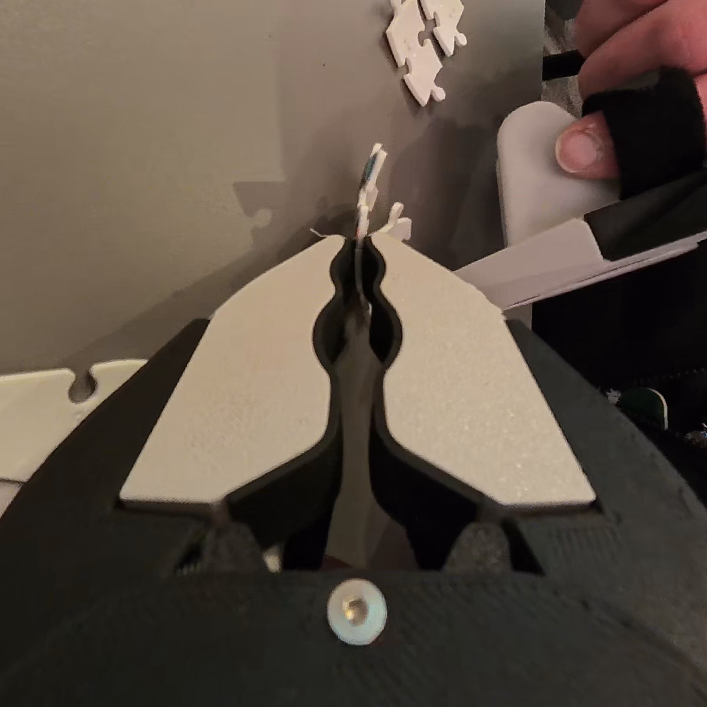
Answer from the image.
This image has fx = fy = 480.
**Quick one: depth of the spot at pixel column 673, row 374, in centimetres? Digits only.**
26.1

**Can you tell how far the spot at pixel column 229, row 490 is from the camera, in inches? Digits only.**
2.7

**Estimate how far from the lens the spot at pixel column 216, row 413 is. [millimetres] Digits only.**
78

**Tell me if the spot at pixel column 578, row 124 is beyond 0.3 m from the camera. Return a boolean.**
False

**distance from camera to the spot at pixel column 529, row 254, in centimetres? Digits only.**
14.0

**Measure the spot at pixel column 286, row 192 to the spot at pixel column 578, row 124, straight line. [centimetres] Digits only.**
8.6

